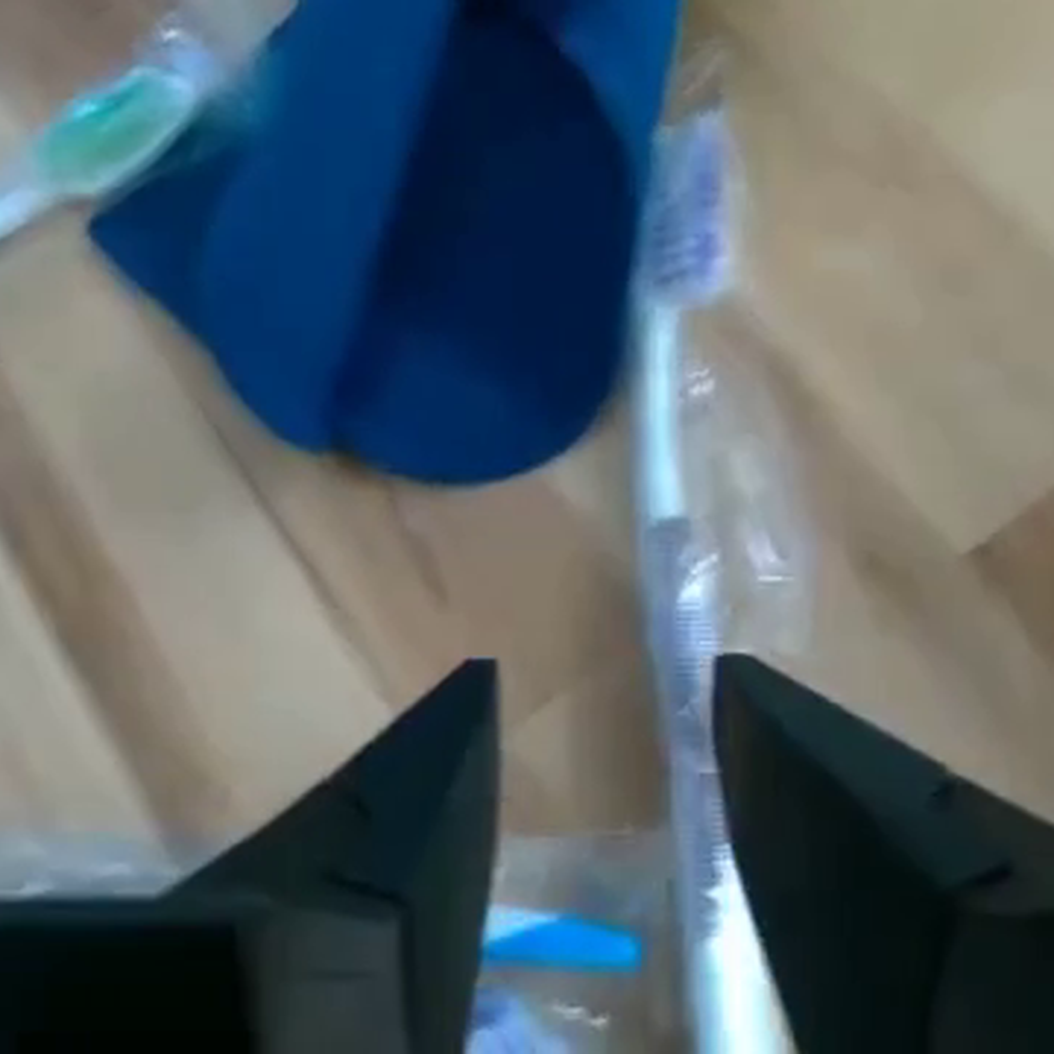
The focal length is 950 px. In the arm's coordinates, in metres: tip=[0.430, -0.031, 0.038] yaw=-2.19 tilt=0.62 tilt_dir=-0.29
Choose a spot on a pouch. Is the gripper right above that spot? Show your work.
Pouch: at (423, 250)
Going straight down, the gripper lands at: (658, 703)
Gap right in the picture ≈ -0.035 m
Gap up in the picture ≈ 0.072 m
Picture right, in the arm's axes = (cos(yaw), sin(yaw)) = (cos(-2.19), sin(-2.19)) = (-0.580, -0.814)
Picture up, in the arm's axes = (-sin(yaw), cos(yaw)) = (0.814, -0.580)
Move = gap right · picture right + gap up · picture up = -0.035 · (-0.580, -0.814) + 0.072 · (0.814, -0.580) = (0.079, -0.013) m
Goal = tip + move = (0.430, -0.031) + (0.079, -0.013) = (0.509, -0.044) m
Distance to move = √(0.079² + (-0.013)²) = 0.080 m
Lined up (within 0.02 m)? 0.080 ≥ 0.02, so no
